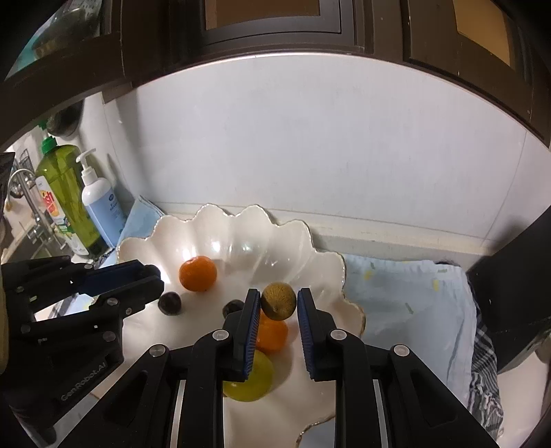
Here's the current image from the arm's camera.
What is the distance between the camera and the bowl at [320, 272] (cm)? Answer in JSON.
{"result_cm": 19.8}
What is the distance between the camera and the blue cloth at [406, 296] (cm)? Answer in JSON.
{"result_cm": 21.2}
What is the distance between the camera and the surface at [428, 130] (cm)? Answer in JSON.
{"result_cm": 15.3}
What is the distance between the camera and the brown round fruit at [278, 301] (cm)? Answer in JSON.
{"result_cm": 11.4}
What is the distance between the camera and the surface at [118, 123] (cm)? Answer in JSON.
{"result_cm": 21.0}
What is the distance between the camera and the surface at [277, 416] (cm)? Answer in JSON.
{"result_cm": 11.9}
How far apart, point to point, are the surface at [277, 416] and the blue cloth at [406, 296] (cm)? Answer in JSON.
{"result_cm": 19.1}
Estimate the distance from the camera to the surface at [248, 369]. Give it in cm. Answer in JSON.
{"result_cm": 6.7}
